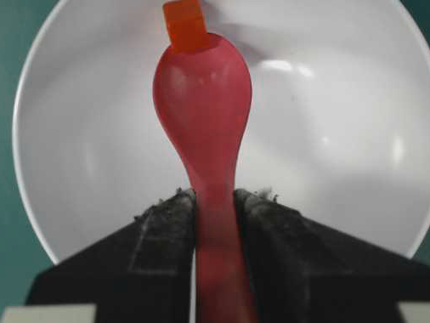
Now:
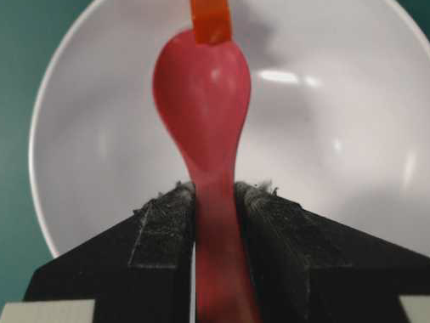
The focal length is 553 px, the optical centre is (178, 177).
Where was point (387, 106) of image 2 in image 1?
[376, 92]
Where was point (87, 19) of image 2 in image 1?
[71, 0]
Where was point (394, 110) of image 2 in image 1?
[383, 97]
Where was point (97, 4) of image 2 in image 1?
out of view
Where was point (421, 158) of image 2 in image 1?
[408, 148]
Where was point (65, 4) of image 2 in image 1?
out of view
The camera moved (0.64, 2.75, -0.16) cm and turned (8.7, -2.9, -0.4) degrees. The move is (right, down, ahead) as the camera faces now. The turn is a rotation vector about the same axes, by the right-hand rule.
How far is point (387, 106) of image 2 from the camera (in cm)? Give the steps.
Same point in image 1: (376, 92)
Lens distortion: small
Corrected for the turn = (376, 92) rotated by (-8.7, 2.9, 0.4) degrees = (406, 177)
Disparity in y = 177 - 106 = 71 px
Pixels from centre = 177 - 177 = 0 px
Depth = (focal length × move down - pixels from centre × move ahead) / disparity = (553 × 2.75 - 0 × (-0.16)) / 71 = (1520.75 - 0) / 71 = 1520.75 / 71 = 21.4 cm
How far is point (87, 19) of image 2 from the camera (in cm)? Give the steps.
Same point in image 1: (71, 0)
Lens distortion: small
Corrected for the turn = (71, 0) rotated by (-8.7, 2.9, 0.4) degrees = (104, 89)
Disparity in y = 89 - 19 = 70 px
Pixels from centre = 89 - 177 = -88 px
Depth = (focal length × move down - pixels from centre × move ahead) / disparity = (553 × 2.75 - (-88) × (-0.16)) / 70 = (1520.75 - 14.08) / 70 = 1506.67 / 70 = 21.5 cm
